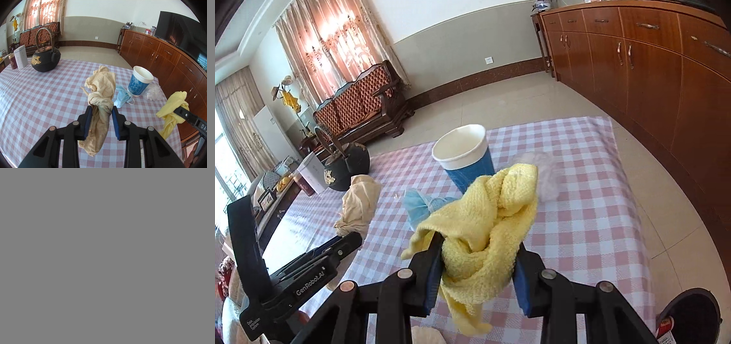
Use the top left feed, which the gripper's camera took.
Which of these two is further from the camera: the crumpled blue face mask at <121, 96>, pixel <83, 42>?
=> pixel <83, 42>
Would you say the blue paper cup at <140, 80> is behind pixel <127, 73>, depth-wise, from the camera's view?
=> no
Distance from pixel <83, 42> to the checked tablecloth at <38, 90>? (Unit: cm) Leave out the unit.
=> 239.4
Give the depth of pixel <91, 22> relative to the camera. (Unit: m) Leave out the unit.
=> 1.677
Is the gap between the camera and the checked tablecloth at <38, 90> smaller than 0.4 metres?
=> yes
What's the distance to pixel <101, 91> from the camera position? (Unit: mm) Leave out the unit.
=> 123
